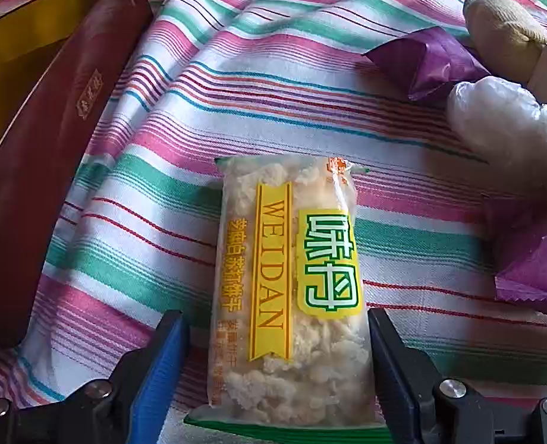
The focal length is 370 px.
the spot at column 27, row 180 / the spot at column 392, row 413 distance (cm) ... 15.8
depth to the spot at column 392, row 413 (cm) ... 7.9
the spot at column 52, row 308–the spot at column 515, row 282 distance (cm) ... 16.2
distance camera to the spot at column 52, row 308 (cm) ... 11.9
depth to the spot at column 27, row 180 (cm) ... 13.0
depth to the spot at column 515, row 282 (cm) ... 9.4
